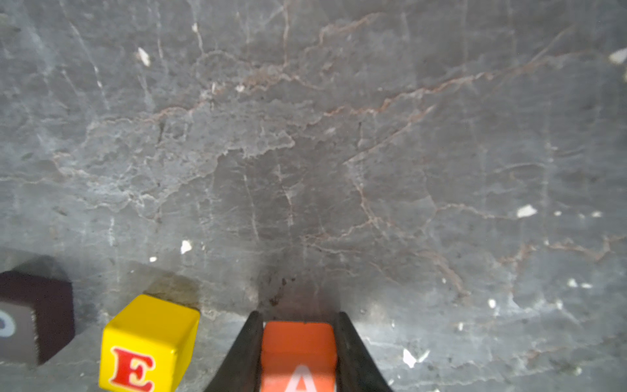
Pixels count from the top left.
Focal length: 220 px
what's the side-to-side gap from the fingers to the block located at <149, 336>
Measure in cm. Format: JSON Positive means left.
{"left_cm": 5.9}

